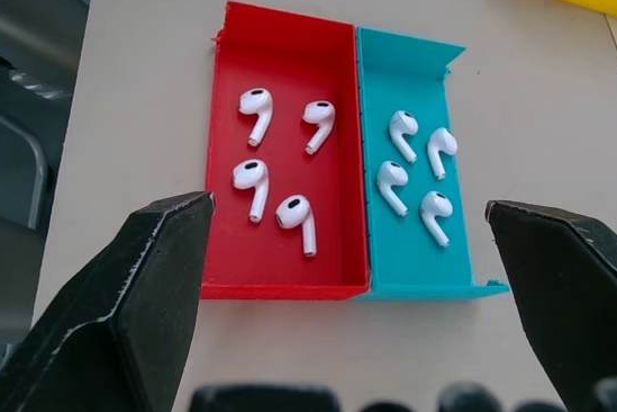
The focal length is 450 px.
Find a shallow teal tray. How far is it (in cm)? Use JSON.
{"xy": [404, 69], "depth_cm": 28.2}
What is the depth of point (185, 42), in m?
0.251
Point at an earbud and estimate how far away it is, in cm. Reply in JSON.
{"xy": [256, 100], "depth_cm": 23.4}
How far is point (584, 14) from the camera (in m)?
0.363
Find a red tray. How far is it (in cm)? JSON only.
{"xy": [295, 55], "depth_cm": 26.3}
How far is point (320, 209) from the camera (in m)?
0.232
